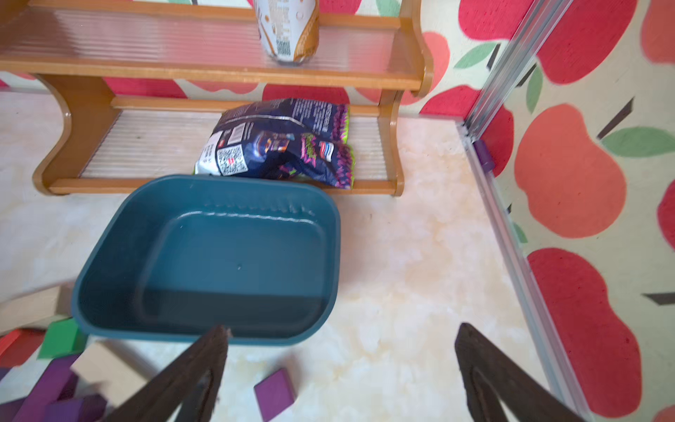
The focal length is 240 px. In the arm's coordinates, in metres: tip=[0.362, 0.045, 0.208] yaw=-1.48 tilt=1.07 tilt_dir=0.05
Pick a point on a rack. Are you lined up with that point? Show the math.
Rack: pixel (71, 41)
Spot straight below the gripper: (328, 363)
Error right in the image ≈ -0.293 m
Error up in the image ≈ 0.266 m
Image right, in the arm's axes = (cos(yaw), sin(yaw)) = (cos(-1.48), sin(-1.48)) = (0.091, -0.996)
Image up, in the arm's axes = (-sin(yaw), cos(yaw)) = (0.996, 0.091)
Move = error right · image right + error up · image up = -0.293 · (0.091, -0.996) + 0.266 · (0.996, 0.091) = (0.238, 0.316) m
Target = tip + move = (0.362, 0.045) + (0.238, 0.316) = (0.600, 0.361) m
Distance to move = √(0.238² + 0.316²) = 0.396 m
Lined up (within 0.02 m)? 0.396 ≥ 0.02, so no
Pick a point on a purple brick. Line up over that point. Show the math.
Purple brick: pixel (275, 394)
Spot straight below the gripper: (328, 363)
Error right in the image ≈ -0.048 m
Error up in the image ≈ -0.025 m
Image right, in the arm's axes = (cos(yaw), sin(yaw)) = (cos(-1.48), sin(-1.48)) = (0.091, -0.996)
Image up, in the arm's axes = (-sin(yaw), cos(yaw)) = (0.996, 0.091)
Move = error right · image right + error up · image up = -0.048 · (0.091, -0.996) + (-0.025) · (0.996, 0.091) = (-0.029, 0.046) m
Target = tip + move = (0.362, 0.045) + (-0.029, 0.046) = (0.333, 0.091) m
Distance to move = √((-0.029)² + 0.046²) = 0.054 m
Lined up to begin with (within 0.02 m)? 0.054 ≥ 0.02, so no
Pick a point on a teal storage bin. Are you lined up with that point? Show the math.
Teal storage bin: pixel (212, 251)
Spot straight below the gripper: (328, 363)
Error right in the image ≈ -0.155 m
Error up in the image ≈ 0.114 m
Image right, in the arm's axes = (cos(yaw), sin(yaw)) = (cos(-1.48), sin(-1.48)) = (0.091, -0.996)
Image up, in the arm's axes = (-sin(yaw), cos(yaw)) = (0.996, 0.091)
Move = error right · image right + error up · image up = -0.155 · (0.091, -0.996) + 0.114 · (0.996, 0.091) = (0.099, 0.165) m
Target = tip + move = (0.362, 0.045) + (0.099, 0.165) = (0.461, 0.210) m
Distance to move = √(0.099² + 0.165²) = 0.192 m
Lined up (within 0.02 m)? 0.192 ≥ 0.02, so no
